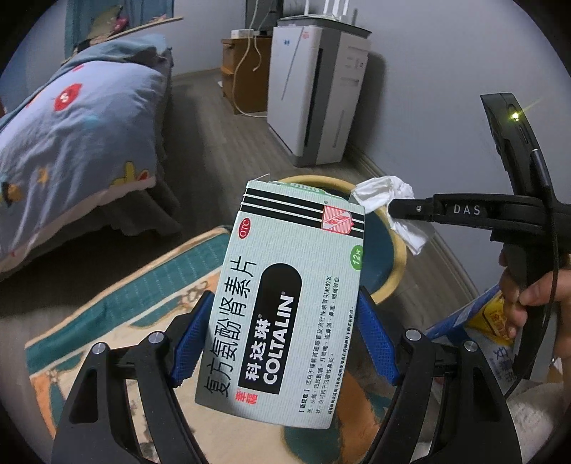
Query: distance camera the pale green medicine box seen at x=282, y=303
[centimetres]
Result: 10.0cm
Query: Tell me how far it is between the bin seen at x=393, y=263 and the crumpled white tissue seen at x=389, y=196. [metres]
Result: 0.150m
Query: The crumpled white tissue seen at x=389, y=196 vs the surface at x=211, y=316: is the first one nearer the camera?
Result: no
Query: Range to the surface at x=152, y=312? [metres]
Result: 0.249m
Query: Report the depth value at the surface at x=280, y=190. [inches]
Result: 4.7in
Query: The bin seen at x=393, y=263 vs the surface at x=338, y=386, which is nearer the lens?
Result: the surface at x=338, y=386
